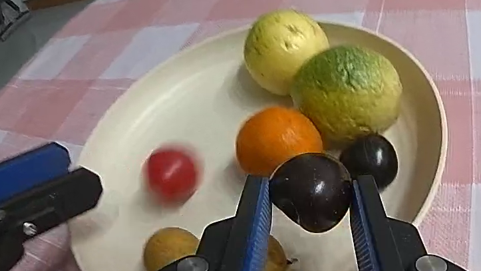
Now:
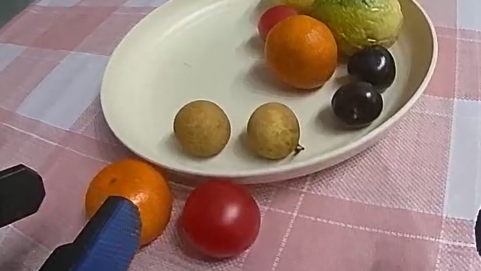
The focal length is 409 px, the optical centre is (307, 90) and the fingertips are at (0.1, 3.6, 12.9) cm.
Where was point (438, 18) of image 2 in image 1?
[447, 69]
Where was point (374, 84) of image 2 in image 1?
[372, 185]
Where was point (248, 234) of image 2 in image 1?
out of view
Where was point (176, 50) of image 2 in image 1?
[150, 142]
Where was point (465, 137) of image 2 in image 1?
out of view
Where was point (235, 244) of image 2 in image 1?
out of view
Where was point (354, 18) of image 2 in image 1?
[339, 106]
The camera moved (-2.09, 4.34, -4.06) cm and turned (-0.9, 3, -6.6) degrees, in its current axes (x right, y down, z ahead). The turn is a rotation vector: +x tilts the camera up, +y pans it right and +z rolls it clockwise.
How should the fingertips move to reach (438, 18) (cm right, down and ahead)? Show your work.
Match in image 1: (447, 69)
Lens distortion: small
Corrected for the turn = (447, 69) rotated by (0.9, -3, 6.6) degrees = (425, 78)
Shift in y = 78 - 18 = 60 px
Pixels from centre = 78 - 90 = -12 px
Depth = (focal length × move down - pixels from centre × move ahead) / shift = (409 × 4.34 - (-12) × (-4.06)) / 60 = (1775.06 - 48.72) / 60 = 1726.34 / 60 = 28.8 cm
Right of the camera ≈ 9.6 cm
Down from the camera ≈ -5.3 cm
Offset = (right, down, depth) - fingertips = (9.6, -5.3, 28.8) - (0.1, 3.6, 12.9) = (9.5, -8.9, 15.9) cm
Between the fingers? no
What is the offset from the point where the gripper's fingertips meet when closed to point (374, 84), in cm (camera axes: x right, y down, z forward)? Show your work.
Match in image 1: (372, 185)
Lens distortion: small
Corrected for the turn = (372, 185) rotated by (0.9, -3, 6.6) degrees = (339, 183)
Shift in y = 183 - 84 = 99 px
Pixels from centre = 183 - 90 = 93 px
Depth = (focal length × move down - pixels from centre × move ahead) / shift = (409 × 4.34 - 93 × (-4.06)) / 99 = (1775.06 - (-377.58)) / 99 = 2152.64 / 99 = 21.7 cm
Right of the camera = (x - centre x) × depth / focal length = (374 - 307) × 21.7 / 409 = 3.6 cm
Down from the camera = (y - centre y) × depth / focal length = (84 - 90) × 21.7 / 409 = -0.3 cm
Offset = (right, down, depth) - fingertips = (3.6, -0.3, 21.7) - (0.1, 3.6, 12.9) = (3.5, -3.9, 8.8) cm
Between the fingers? no
